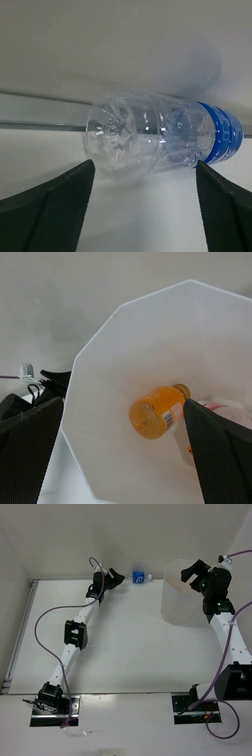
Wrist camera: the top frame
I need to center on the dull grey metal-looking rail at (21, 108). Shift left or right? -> Should be left.
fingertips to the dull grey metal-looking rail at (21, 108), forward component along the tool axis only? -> About 26 mm.
